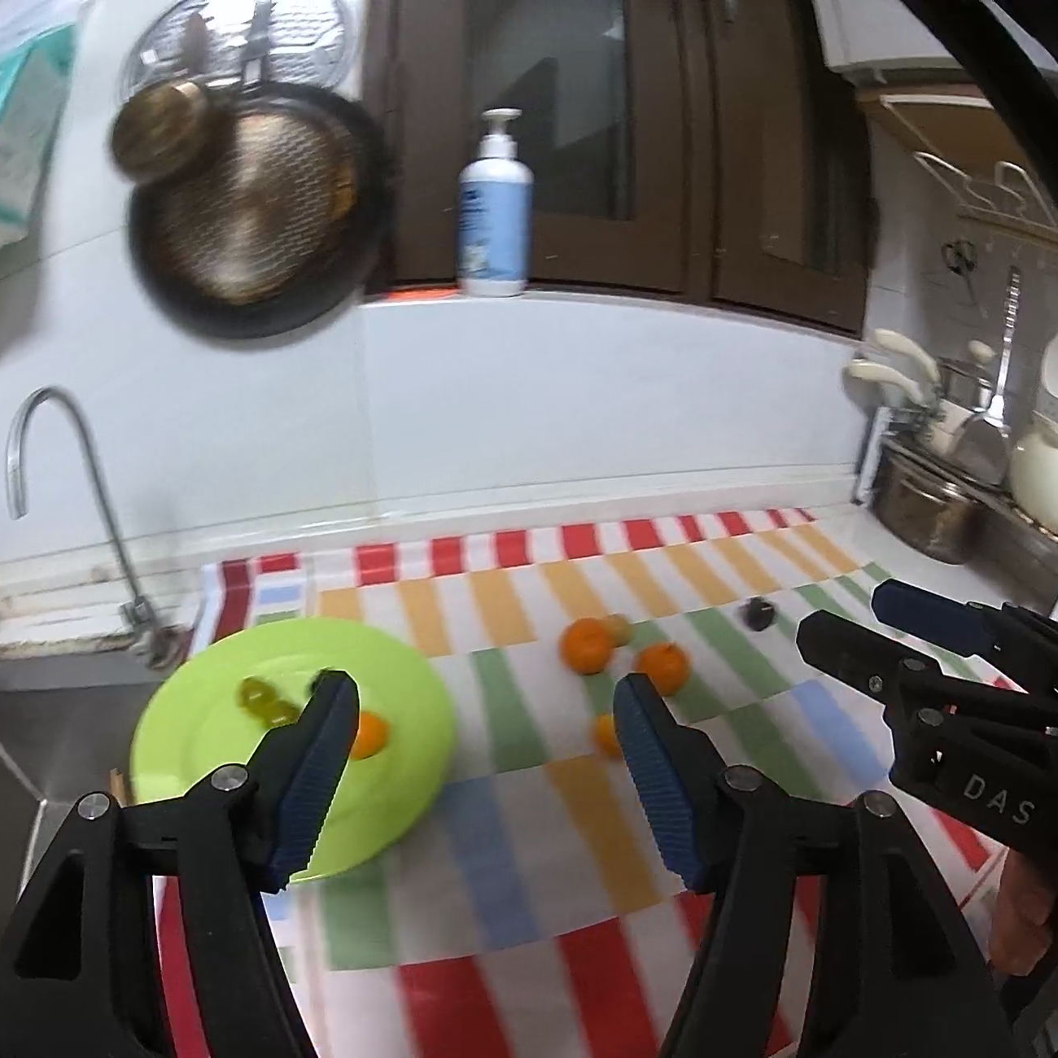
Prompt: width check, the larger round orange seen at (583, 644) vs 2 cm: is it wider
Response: Yes

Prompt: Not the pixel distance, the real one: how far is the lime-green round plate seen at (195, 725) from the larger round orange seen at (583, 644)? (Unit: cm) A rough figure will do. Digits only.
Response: 28

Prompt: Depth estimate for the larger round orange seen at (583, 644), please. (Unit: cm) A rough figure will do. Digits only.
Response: 35

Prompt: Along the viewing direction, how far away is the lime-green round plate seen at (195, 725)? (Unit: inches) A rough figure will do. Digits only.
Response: 11

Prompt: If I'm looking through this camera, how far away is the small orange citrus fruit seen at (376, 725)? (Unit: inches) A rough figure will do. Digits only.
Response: 11

